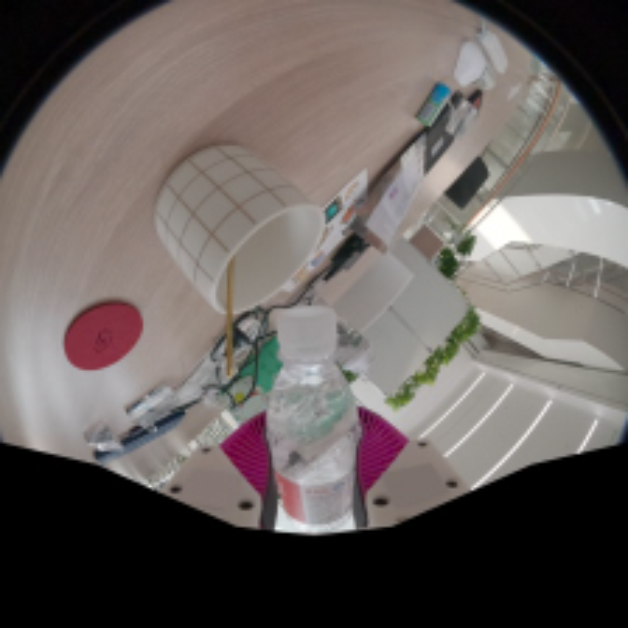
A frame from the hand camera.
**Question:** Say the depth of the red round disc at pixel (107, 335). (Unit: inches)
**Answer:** 6.1 inches

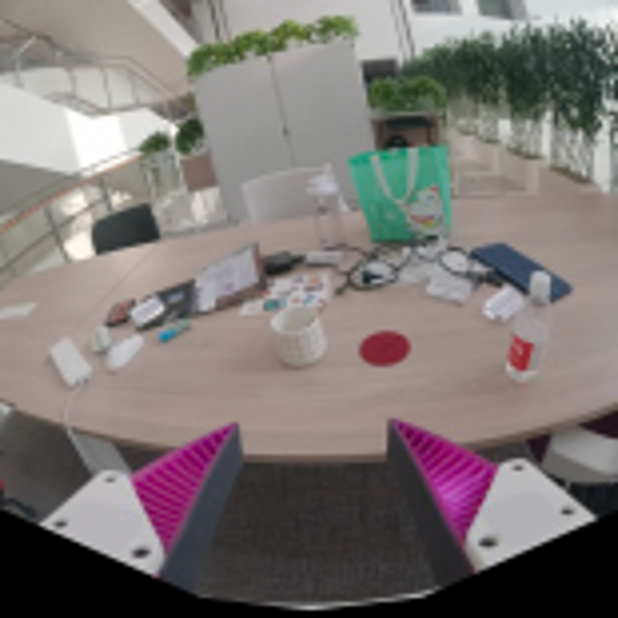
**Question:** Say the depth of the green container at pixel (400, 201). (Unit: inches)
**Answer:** 34.1 inches

